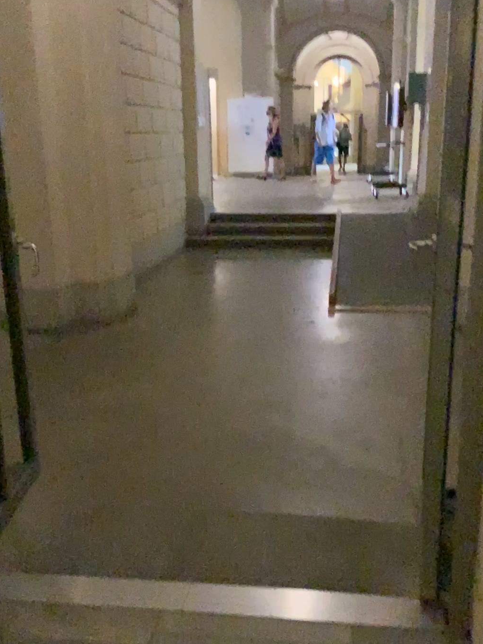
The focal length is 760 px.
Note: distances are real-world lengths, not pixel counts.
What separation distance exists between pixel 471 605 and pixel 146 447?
74.8 inches

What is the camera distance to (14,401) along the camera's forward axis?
123 inches

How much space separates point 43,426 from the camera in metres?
3.89

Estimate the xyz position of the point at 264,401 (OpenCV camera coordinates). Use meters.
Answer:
(0.13, 0.45, 4.23)

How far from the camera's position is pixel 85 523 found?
294cm

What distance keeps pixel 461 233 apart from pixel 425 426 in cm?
62

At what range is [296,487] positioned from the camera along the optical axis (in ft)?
10.6

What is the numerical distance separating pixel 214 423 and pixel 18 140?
91.3 inches

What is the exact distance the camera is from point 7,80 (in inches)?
184

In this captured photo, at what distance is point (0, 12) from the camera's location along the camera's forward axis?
4.45m

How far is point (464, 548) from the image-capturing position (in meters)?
2.16

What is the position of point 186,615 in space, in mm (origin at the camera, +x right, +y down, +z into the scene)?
(-174, 921, 2344)

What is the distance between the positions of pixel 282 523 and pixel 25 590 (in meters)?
0.97

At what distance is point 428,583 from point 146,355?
296 cm

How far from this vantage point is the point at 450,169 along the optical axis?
2.24m

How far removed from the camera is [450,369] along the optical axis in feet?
7.29

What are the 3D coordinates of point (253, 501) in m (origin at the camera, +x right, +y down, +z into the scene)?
(0.05, 0.74, 3.09)
